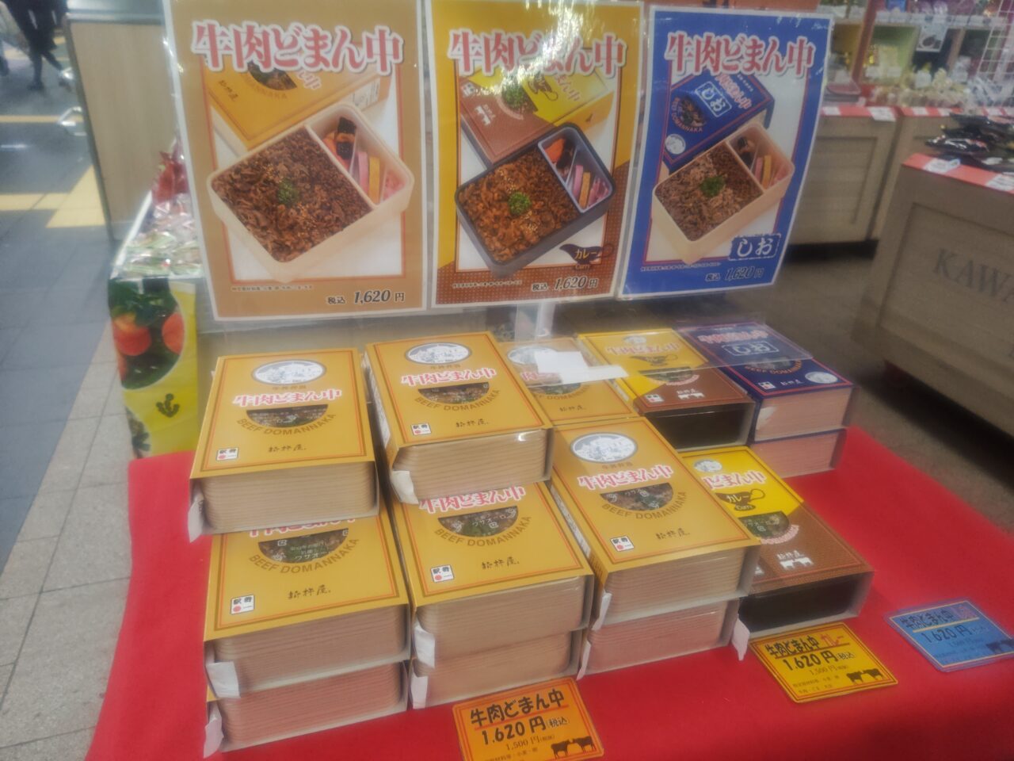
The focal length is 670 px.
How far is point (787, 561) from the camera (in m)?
0.64
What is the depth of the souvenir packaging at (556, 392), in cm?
77.4
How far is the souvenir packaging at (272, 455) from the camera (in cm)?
59.9
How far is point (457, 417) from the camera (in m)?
0.62
